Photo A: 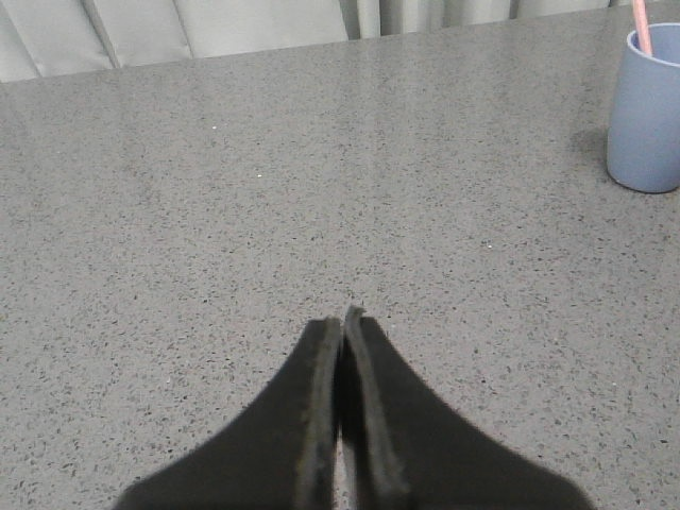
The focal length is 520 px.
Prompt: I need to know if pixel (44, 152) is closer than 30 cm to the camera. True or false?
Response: False.

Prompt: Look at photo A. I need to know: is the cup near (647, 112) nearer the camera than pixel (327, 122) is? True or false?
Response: True.

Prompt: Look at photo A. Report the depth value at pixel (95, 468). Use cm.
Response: 26.4 cm.

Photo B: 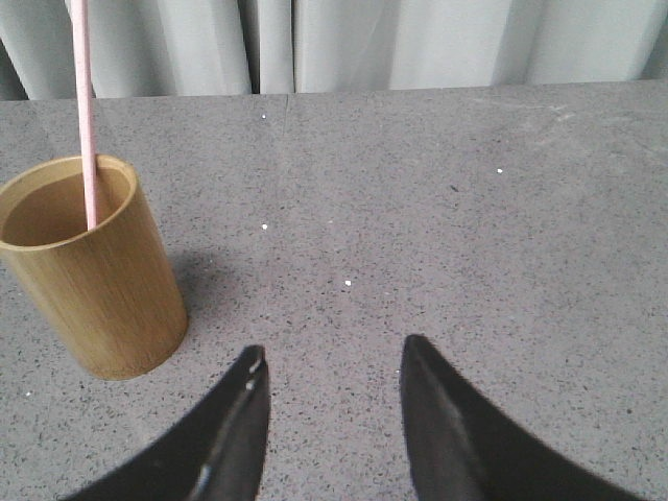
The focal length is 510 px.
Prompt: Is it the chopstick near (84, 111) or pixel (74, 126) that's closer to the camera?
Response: The chopstick near (84, 111).

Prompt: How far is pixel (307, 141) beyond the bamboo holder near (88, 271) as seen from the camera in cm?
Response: 27.2 cm.

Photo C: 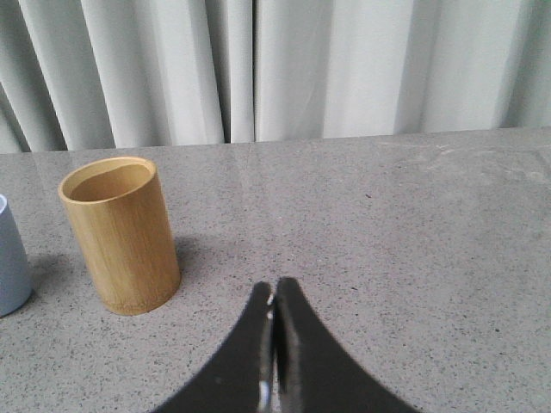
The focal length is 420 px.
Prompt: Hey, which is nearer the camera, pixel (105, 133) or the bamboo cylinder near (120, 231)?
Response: The bamboo cylinder near (120, 231).

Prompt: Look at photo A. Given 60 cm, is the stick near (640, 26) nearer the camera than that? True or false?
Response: True.

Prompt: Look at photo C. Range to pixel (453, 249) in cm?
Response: 45.8 cm.

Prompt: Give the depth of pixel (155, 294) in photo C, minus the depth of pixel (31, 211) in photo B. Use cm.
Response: 9.4 cm.

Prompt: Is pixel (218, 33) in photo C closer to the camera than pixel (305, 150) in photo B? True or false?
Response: False.

